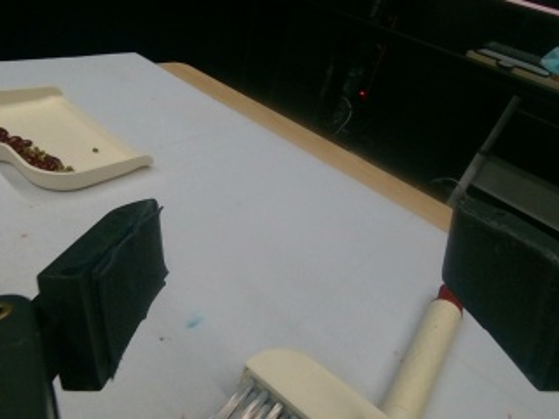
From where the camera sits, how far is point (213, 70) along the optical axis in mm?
1493

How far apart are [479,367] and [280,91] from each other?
141.7 centimetres

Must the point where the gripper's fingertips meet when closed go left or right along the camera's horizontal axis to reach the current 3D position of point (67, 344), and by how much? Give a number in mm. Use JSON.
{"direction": "left", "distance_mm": 44}

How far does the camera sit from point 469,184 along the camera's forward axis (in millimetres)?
1544

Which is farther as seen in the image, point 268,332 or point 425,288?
point 425,288

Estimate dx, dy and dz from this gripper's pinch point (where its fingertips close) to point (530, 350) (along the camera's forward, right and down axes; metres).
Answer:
(-0.039, 0.041, 0.021)

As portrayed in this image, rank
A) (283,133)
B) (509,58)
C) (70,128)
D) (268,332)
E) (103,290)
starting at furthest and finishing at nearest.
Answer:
(509,58)
(283,133)
(70,128)
(268,332)
(103,290)

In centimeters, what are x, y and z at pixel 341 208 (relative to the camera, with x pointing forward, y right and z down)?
(39.0, 6.3, -0.1)

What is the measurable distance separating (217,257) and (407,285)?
16.0cm

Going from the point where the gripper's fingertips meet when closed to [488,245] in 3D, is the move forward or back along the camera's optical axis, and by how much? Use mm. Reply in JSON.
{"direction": "back", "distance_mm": 29}

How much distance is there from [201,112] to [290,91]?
112.1 cm

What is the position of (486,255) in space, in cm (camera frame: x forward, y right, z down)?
(8.4, 4.6, 1.0)

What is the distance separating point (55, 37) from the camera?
3.245 ft

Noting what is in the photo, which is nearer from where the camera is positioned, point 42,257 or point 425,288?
point 42,257

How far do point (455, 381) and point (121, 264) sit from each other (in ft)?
0.83

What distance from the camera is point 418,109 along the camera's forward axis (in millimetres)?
1739

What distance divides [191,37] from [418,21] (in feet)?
3.51

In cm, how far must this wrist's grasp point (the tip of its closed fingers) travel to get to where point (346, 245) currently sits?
23.7

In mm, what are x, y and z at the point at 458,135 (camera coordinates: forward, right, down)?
(1590, 747, -310)

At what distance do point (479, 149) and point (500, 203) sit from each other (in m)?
0.26

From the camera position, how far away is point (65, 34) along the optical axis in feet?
3.31

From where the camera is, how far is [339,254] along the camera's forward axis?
33.1 cm

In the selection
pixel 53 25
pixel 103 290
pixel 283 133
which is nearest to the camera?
pixel 103 290

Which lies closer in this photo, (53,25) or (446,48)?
(53,25)

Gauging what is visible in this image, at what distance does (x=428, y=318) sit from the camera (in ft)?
0.88

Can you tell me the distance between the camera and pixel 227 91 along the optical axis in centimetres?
63.2

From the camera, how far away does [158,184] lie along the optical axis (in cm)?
35.0
